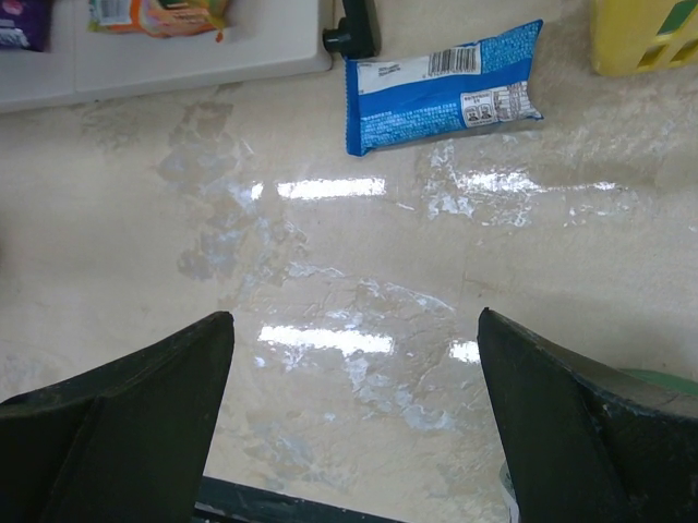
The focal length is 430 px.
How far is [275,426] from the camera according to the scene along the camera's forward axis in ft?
1.114

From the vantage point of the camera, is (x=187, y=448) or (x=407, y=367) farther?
(x=407, y=367)

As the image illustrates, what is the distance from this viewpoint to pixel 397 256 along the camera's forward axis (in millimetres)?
295

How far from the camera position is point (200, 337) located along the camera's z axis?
0.118 metres

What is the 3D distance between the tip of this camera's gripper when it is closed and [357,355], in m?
0.167

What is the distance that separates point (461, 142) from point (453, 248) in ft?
0.225

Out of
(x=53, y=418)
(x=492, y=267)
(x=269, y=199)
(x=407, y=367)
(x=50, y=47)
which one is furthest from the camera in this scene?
(x=50, y=47)

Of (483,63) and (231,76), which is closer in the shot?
(483,63)

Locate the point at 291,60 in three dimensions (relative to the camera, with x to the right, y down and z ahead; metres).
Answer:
(-0.044, -0.137, 0.282)

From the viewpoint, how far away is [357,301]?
30.7 centimetres

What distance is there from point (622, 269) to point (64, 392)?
0.880ft

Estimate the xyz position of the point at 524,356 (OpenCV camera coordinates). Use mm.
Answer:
(42, 22, 107)

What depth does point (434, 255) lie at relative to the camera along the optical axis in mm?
285

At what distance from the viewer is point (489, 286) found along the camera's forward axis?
0.274 metres

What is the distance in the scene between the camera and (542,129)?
10.09 inches

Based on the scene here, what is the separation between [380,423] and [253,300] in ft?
0.441

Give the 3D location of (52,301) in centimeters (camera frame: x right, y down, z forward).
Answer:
(-30.5, 3.3, 42.4)

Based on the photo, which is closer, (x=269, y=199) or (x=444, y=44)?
(x=444, y=44)

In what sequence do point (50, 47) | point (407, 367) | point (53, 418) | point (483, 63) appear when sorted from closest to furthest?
point (53, 418)
point (483, 63)
point (407, 367)
point (50, 47)

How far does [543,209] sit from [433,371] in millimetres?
126

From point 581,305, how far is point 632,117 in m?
0.111

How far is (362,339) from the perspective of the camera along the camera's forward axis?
0.308 meters

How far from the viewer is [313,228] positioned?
0.316m

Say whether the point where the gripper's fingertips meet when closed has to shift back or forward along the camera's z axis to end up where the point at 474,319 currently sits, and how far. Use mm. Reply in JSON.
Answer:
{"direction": "forward", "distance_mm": 129}

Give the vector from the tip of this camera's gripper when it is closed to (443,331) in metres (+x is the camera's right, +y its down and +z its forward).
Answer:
(0.059, 0.025, 0.137)

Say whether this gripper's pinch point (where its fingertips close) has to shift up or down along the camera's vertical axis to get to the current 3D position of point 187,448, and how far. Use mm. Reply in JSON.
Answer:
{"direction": "down", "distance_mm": 28}

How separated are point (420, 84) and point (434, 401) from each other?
20.5 centimetres
